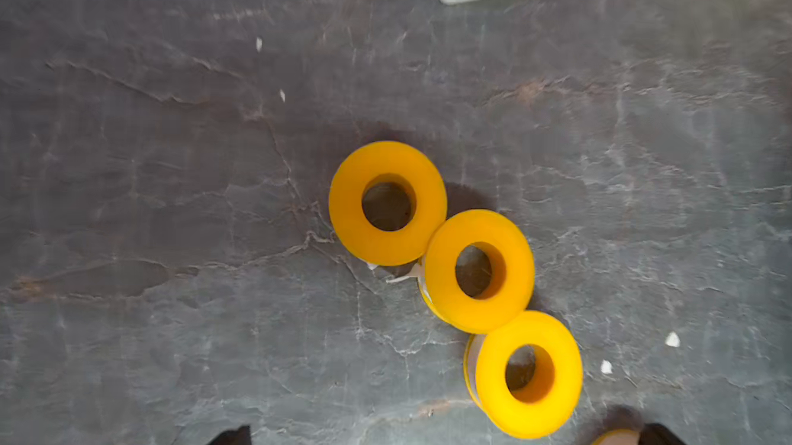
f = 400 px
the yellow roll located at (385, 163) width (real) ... 2 inches
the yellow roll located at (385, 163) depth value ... 8 inches
